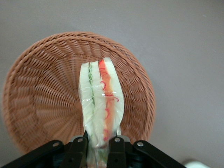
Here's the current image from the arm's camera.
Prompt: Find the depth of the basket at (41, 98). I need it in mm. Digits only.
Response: 298

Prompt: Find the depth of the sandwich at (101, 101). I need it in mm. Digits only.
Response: 150

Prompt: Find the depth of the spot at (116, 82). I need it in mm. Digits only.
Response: 165

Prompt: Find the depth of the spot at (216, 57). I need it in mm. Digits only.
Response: 304

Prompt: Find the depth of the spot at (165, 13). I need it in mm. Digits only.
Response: 288

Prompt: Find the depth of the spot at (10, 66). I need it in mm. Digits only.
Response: 295

